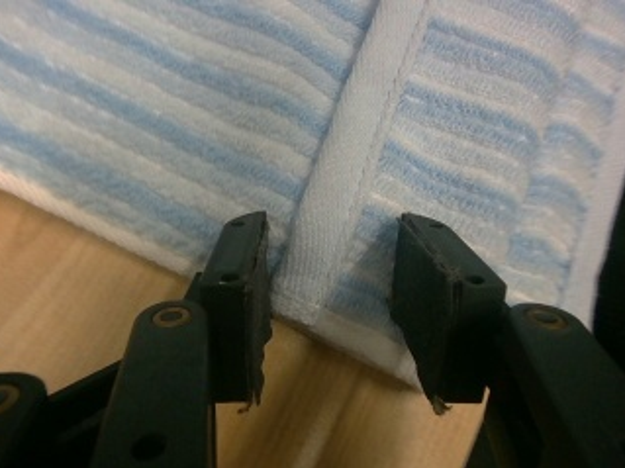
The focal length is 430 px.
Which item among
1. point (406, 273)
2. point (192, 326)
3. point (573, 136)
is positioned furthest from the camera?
point (573, 136)

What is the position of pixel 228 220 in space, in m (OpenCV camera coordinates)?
(-0.019, -0.003, 0.095)

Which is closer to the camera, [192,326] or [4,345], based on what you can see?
[192,326]

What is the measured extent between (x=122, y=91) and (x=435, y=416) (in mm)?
106

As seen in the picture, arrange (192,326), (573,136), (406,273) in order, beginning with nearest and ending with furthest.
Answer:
(192,326)
(406,273)
(573,136)

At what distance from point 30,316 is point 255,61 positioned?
0.279ft

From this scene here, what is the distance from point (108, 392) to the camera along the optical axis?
6.3 centimetres

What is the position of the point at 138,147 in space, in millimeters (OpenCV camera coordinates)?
(-40, -20, 95)

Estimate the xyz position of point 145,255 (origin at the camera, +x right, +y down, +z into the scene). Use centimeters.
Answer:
(-3.6, 0.5, 9.0)

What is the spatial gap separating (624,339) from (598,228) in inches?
2.69

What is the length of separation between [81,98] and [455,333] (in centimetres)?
9.4

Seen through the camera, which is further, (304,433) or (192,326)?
(304,433)

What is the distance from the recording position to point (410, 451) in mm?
111

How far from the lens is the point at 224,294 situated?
0.231 feet

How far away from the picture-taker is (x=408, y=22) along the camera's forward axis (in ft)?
0.378

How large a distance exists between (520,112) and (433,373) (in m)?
0.070

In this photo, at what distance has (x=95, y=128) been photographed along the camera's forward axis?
3.72 inches

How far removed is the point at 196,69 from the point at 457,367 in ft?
0.282

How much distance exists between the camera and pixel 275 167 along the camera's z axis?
98 millimetres

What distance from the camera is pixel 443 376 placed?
0.074 meters

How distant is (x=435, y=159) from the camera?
103 millimetres

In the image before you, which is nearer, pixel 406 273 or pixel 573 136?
pixel 406 273

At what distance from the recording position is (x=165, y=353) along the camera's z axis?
6.0 cm
